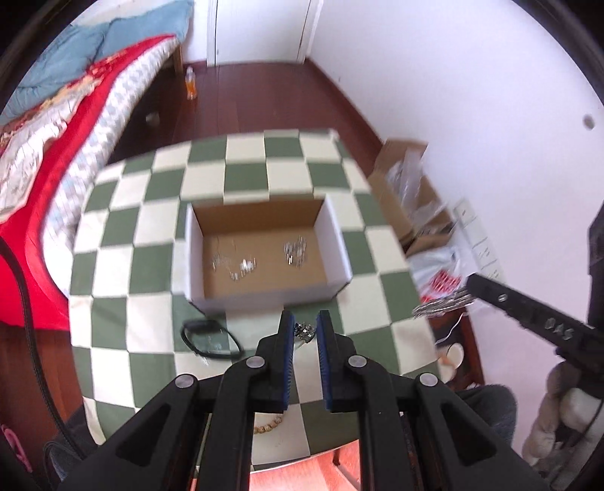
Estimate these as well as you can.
What depth would a depth sensor at the camera report for the black wristband? (Unit: m) Tell me briefly. Answer: Close to 0.267 m.
So how far away from us is the open cardboard box near (264,295) in this picture? (Unit: m) Tell me briefly. Answer: About 0.246 m from the camera.
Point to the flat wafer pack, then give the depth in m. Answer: I can't find the flat wafer pack in this picture.
